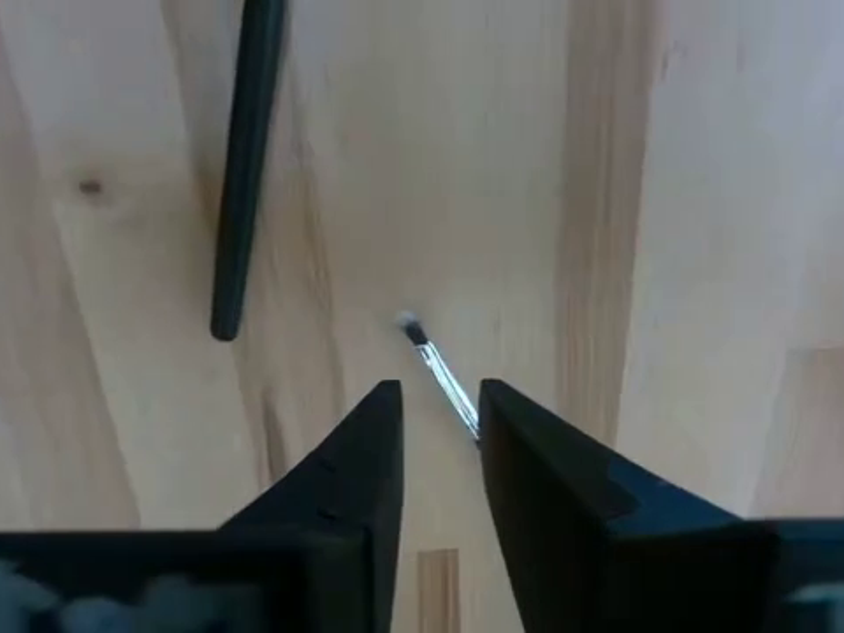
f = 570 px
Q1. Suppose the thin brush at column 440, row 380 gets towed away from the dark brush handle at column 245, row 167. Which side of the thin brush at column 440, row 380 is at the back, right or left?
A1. Left

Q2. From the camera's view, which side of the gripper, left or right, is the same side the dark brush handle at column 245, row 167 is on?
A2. Left

